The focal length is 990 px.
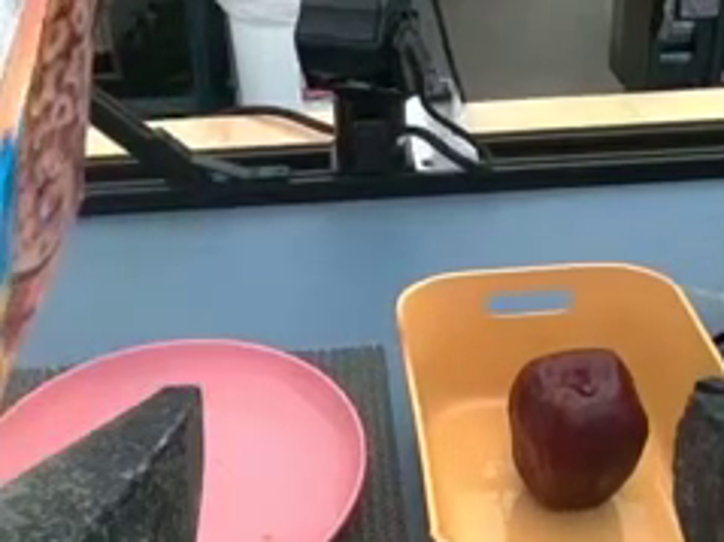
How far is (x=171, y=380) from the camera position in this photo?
21.43 inches

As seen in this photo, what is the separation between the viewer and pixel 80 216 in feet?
2.465

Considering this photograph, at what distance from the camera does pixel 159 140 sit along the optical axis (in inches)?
29.06

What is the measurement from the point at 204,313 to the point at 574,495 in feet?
0.914

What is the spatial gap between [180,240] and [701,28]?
2566 millimetres

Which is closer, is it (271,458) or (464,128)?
(271,458)

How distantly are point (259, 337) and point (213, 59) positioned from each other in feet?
7.408

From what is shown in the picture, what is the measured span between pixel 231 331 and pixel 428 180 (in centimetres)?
22.1

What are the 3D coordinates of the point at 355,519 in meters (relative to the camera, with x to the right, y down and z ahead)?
(-0.003, 0.120, 0.473)

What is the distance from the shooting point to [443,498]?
48.0 centimetres

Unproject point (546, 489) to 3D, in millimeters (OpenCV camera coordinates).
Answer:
(85, 101, 458)

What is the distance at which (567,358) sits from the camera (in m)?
0.451

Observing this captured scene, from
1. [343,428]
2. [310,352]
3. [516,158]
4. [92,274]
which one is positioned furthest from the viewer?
[516,158]

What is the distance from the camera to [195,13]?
105.73 inches

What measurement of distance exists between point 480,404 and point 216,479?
0.147m

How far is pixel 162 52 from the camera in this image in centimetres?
284.2

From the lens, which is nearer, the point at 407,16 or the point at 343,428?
the point at 343,428

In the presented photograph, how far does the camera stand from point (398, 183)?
75.2 centimetres

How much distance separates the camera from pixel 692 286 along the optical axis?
2.075 feet

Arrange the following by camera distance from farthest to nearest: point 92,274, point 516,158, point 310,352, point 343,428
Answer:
point 516,158 → point 92,274 → point 310,352 → point 343,428

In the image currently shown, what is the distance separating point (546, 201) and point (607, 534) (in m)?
0.329

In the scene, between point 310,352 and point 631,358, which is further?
point 310,352

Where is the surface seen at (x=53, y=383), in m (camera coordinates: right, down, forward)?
(-0.168, 0.061, 0.526)
